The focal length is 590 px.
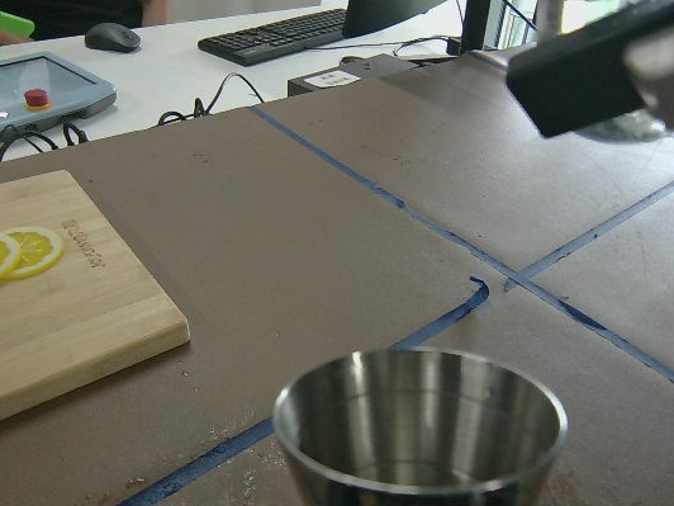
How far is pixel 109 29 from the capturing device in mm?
1145

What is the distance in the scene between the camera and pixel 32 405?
0.332 metres

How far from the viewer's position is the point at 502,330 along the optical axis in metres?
0.409

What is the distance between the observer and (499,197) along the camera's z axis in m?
0.567

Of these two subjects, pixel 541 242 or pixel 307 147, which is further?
pixel 307 147

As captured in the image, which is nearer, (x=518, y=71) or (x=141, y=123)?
(x=518, y=71)

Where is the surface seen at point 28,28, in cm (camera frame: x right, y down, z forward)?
(-54.0, -39.3, 105.8)

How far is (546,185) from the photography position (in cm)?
59.3

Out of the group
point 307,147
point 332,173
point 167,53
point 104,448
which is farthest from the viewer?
point 167,53

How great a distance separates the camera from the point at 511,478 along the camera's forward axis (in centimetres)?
9.7

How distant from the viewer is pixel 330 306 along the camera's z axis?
42.1cm

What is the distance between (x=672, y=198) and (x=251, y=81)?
2.380ft

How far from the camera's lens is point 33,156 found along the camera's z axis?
1.877 ft

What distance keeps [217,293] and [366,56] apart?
0.917 meters

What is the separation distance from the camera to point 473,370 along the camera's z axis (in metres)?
0.140

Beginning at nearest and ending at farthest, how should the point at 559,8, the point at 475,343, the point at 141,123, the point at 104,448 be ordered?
the point at 559,8 < the point at 104,448 < the point at 475,343 < the point at 141,123

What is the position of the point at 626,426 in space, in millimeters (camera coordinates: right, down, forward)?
(174, 104, 345)

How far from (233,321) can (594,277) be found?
287 millimetres

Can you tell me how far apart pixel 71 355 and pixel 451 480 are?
10.77 inches

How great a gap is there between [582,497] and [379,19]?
0.749 m

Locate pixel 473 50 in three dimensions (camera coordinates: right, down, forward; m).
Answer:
(0.235, -0.349, 1.015)

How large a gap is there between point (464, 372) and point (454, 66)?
816mm

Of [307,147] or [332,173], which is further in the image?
[307,147]
